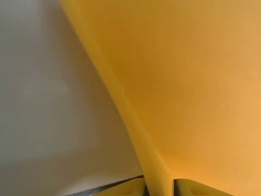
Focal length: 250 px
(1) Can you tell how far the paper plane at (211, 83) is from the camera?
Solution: I'd say 9.3 cm.
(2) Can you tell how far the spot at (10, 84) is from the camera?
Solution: I'd say 9.0 cm.
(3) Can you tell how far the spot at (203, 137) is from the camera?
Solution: I'd say 10.2 cm.
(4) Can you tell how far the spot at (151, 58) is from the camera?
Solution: I'd say 9.0 cm.
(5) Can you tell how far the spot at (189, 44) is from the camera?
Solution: I'd say 8.7 cm.
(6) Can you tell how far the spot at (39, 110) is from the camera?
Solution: I'd say 9.5 cm.
